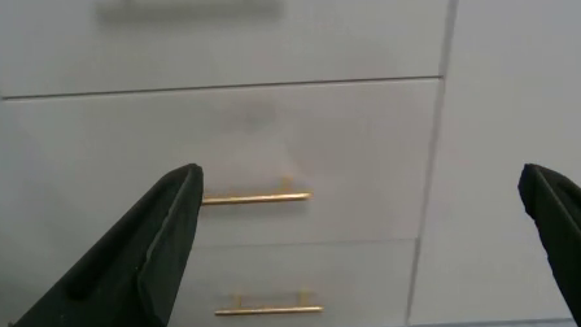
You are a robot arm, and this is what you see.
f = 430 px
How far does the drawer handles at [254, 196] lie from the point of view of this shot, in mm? 447 millimeters
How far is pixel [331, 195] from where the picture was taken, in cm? 47.3 centimeters
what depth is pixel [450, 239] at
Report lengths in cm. 52.0 centimeters
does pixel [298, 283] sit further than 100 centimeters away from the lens no
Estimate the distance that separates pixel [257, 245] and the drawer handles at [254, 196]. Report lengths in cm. 11.5 centimeters
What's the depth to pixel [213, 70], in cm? 37.8 centimeters
